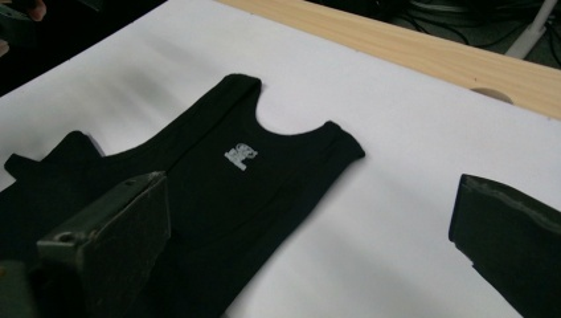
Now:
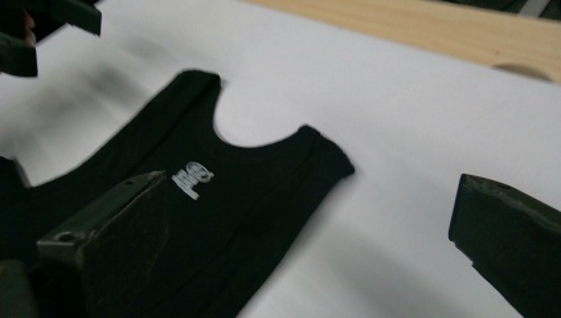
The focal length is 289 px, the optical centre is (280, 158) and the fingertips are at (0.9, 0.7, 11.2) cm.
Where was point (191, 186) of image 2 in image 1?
[240, 160]
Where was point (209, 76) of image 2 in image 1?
[252, 80]
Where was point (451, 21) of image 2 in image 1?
[443, 53]
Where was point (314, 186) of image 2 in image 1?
[335, 163]
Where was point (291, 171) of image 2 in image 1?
[318, 153]
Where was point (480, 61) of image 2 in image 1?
[462, 84]
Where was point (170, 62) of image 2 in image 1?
[217, 68]
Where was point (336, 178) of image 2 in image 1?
[351, 159]
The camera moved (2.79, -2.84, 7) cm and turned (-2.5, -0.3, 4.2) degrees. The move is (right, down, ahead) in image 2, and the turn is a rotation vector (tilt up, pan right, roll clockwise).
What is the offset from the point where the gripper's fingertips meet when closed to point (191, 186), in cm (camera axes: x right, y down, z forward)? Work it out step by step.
Same point in image 1: (240, 160)
Lens distortion: small
With the camera's turn undone = (240, 160) rotated by (2.5, 0.3, -4.2) degrees = (241, 150)
Parallax in x = 241 − 191 = 50 px
Pixels from centre = 241 − 280 = -39 px
Depth = (focal length × move right − pixels from centre × move ahead) / parallax = (289 × 2.79 − (-39) × 7) / 50 = (806.31 − (-273)) / 50 = 1079.31 / 50 = 21.6 cm
Right of the camera = (x − centre x) × depth / focal length = (191 − 280) × 21.6 / 289 = -6.7 cm
Down from the camera = (y − centre y) × depth / focal length = (186 − 158) × 21.6 / 289 = 2.1 cm
From the fingertips = (right, down, depth) − fingertips = (-6.7, 2.1, 21.6) − (0.9, 0.7, 11.2) = (-7.6, 1.4, 10.4) cm
Would the fingertips close on that exact spot? no
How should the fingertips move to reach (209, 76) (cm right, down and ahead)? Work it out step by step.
Same point in image 1: (252, 80)
Lens distortion: small
With the camera's turn undone = (252, 80) rotated by (2.5, 0.3, -4.2) degrees = (247, 69)
Parallax in x = 247 − 209 = 38 px
Pixels from centre = 247 − 280 = -33 px
Depth = (focal length × move right − pixels from centre × move ahead) / parallax = (289 × 2.79 − (-33) × 7) / 38 = (806.31 − (-231)) / 38 = 1037.31 / 38 = 27.3 cm
Right of the camera = (x − centre x) × depth / focal length = (209 − 280) × 27.3 / 289 = -6.7 cm
Down from the camera = (y − centre y) × depth / focal length = (76 − 158) × 27.3 / 289 = -7.7 cm
From the fingertips = (right, down, depth) − fingertips = (-6.7, -7.7, 27.3) − (0.9, 0.7, 11.2) = (-7.6, -8.4, 16.1) cm
Would the fingertips close on that exact spot? no
